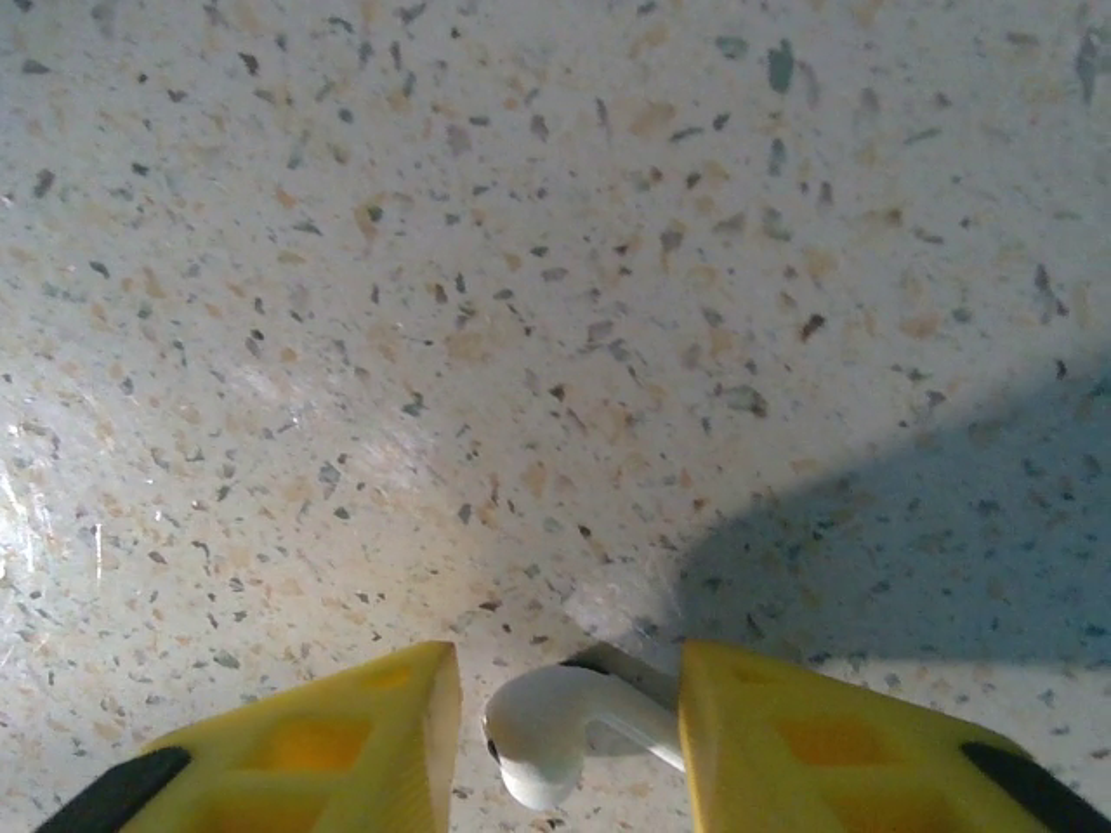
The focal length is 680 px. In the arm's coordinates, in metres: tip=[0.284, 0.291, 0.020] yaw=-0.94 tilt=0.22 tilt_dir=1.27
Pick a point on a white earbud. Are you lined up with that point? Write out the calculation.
White earbud: at (539, 715)
Spot straight below the gripper: (575, 638)
Error right in the picture ≈ -0.004 m
Error up in the picture ≈ -0.006 m
Picture right, in the arm's axes = (cos(yaw), sin(yaw)) = (cos(-0.94), sin(-0.94)) = (0.590, -0.808)
Picture up, in the arm's axes = (-sin(yaw), cos(yaw)) = (0.808, 0.590)
Move = error right × picture right + error up × picture up = -0.004 × (0.590, -0.808) + (-0.006) × (0.808, 0.590) = (-0.007, 0.000) m
Goal = tip + move = (0.284, 0.291) + (-0.007, 0.000) = (0.277, 0.291) m
Length of the move = √((-0.007)² + 0.000²) = 0.007 m
Lined up (within 0.02 m)? 0.007 < 0.02, so yes
